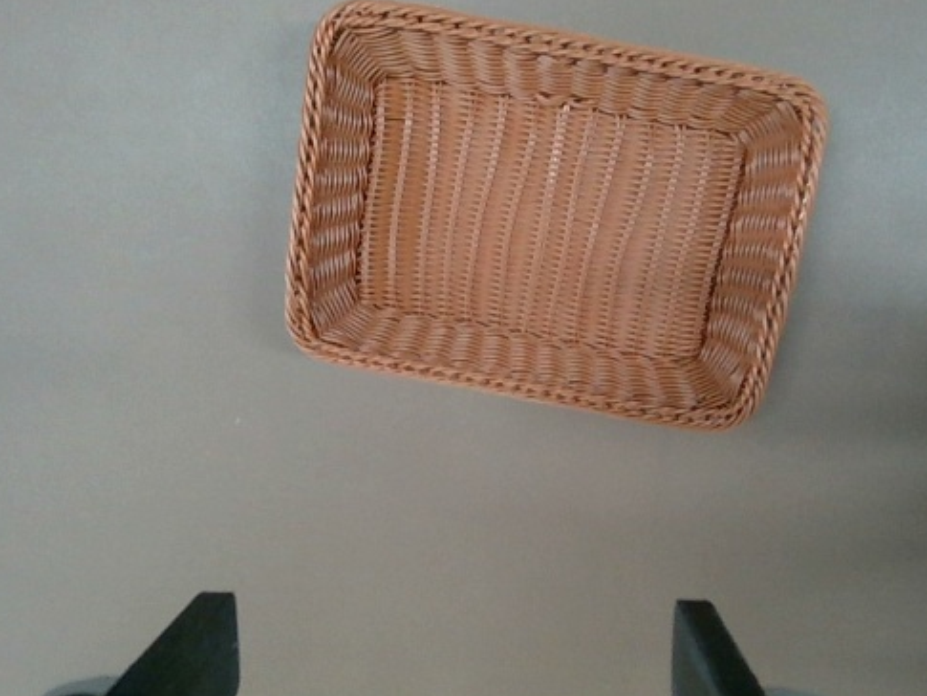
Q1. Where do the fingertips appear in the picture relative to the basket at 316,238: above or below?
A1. below

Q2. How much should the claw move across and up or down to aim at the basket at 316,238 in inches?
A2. 4.8 left, then 4.6 up

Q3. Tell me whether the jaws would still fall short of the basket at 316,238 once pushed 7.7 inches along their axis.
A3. yes

